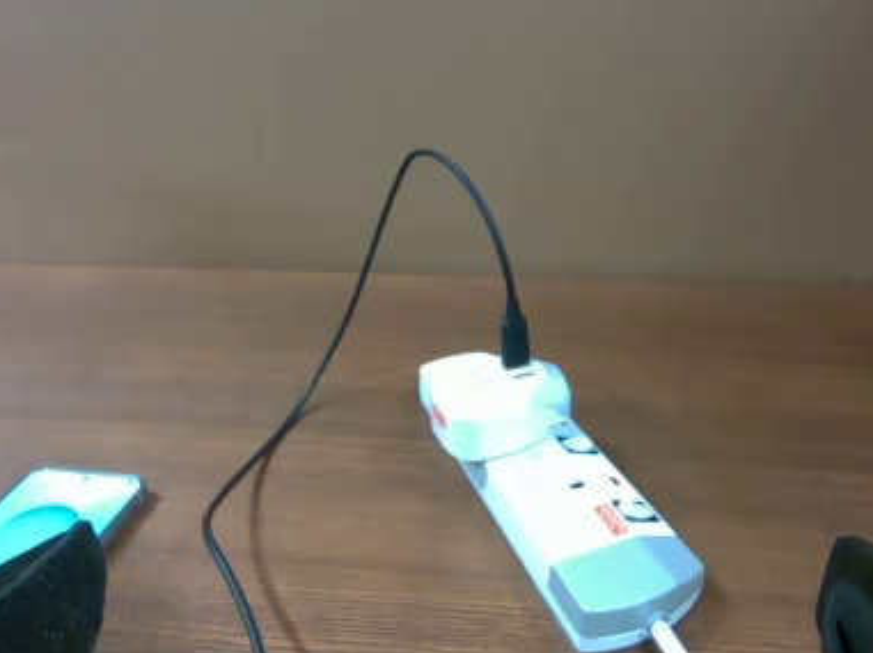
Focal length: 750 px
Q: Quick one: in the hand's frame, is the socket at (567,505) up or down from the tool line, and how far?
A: The TCP, moving up or down in the gripper's own frame to center on the socket at (567,505), needs to go 0.160 m down.
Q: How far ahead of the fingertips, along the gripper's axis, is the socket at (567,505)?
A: 0.202 m along the approach axis.
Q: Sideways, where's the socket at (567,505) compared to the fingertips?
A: 0.047 m to the right to line up with the socket at (567,505).
